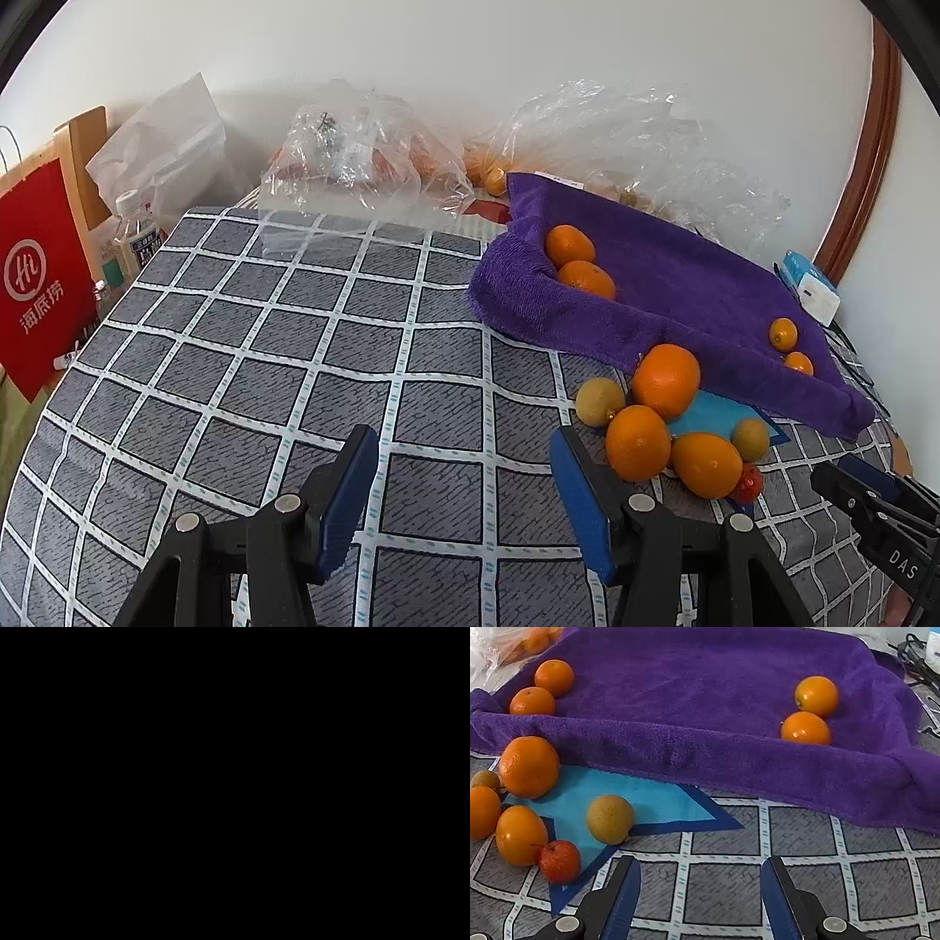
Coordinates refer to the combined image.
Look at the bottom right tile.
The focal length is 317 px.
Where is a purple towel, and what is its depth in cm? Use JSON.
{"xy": [710, 692], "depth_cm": 26.4}
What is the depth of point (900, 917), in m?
0.127
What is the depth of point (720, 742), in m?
0.172
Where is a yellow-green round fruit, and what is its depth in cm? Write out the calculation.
Location: (610, 819)
Edges: (600, 842), (618, 796)
Apparent size = √((618 − 600)² + (842 − 796)²) = 49 px
Physical size ≈ 2.7 cm
Depth = focal length × physical size / apparent size = 317 × 2.7 / 49 = 17.5 cm
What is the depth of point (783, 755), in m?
0.166
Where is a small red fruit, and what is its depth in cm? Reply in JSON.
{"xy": [560, 860], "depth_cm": 14.3}
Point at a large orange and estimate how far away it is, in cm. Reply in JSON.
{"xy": [529, 765], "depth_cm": 17.8}
